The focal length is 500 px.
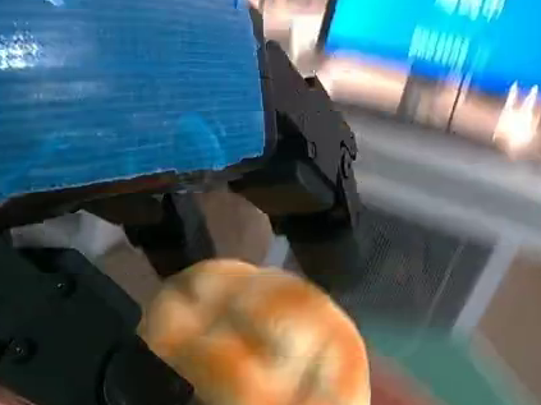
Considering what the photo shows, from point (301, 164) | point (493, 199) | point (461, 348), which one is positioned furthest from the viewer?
point (493, 199)

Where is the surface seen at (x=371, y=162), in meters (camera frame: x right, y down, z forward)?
(0.194, -0.075, 0.974)

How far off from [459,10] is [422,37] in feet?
0.297

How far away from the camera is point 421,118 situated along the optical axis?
1.155m

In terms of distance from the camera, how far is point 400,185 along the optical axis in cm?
99.2

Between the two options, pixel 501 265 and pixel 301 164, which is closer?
pixel 301 164

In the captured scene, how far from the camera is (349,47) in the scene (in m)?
1.027

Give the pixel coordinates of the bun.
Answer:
(262, 394)

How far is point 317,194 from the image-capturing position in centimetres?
11.9

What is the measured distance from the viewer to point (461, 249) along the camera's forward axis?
1.157 m

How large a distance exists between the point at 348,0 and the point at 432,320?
769mm

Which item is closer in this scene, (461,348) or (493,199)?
(461,348)

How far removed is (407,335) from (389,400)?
0.792 ft

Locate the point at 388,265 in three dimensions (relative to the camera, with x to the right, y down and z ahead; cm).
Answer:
(27.2, 14.5, 115.4)

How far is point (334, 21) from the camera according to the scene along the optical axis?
3.276ft

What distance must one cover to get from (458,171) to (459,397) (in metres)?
0.649

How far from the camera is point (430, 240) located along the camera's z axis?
1.139 metres

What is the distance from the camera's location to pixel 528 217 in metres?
0.976
